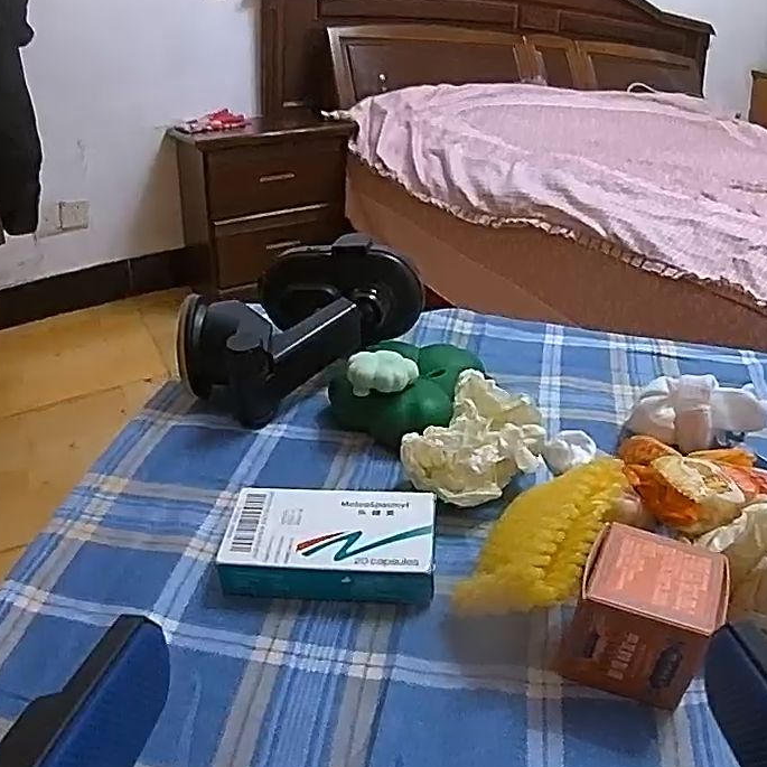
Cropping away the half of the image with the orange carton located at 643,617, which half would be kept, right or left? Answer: Left.
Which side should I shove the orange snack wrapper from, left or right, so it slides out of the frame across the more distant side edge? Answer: Right.
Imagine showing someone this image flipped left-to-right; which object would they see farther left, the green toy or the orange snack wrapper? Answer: The orange snack wrapper.
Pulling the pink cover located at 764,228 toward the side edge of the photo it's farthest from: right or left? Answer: Left.
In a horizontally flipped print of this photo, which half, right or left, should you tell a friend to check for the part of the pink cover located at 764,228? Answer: Left.
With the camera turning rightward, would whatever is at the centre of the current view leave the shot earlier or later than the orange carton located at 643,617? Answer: Earlier.
